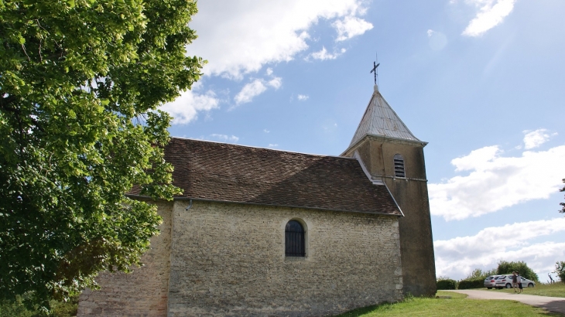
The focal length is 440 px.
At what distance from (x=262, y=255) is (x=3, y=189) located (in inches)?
377

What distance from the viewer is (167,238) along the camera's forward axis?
1557 centimetres

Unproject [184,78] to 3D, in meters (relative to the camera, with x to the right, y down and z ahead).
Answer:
(-2.20, -1.80, 9.88)

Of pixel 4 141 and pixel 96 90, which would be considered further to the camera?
pixel 96 90

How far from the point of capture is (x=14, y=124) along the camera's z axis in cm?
782

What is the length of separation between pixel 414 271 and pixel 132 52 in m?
15.9

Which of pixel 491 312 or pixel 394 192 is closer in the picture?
pixel 491 312

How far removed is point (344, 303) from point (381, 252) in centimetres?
267

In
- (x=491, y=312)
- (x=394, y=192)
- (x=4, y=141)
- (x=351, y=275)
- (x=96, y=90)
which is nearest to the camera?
(x=4, y=141)

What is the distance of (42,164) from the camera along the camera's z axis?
8445 millimetres

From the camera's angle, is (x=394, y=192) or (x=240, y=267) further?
(x=394, y=192)

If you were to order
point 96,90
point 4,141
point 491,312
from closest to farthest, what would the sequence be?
point 4,141, point 96,90, point 491,312

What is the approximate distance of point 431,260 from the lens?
19953 mm

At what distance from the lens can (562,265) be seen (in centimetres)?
2483

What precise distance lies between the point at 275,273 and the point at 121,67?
33.0ft

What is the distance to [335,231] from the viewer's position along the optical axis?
17.7m

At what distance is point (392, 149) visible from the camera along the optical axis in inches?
864

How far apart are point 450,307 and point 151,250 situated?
1080 cm

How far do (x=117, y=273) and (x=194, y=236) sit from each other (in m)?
2.79

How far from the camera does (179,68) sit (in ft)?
32.2

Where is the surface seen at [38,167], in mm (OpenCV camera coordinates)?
(-4652, 170, 8375)

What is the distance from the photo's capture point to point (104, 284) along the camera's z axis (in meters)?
14.5

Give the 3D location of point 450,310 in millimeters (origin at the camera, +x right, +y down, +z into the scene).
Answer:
(5751, 5220, 15086)
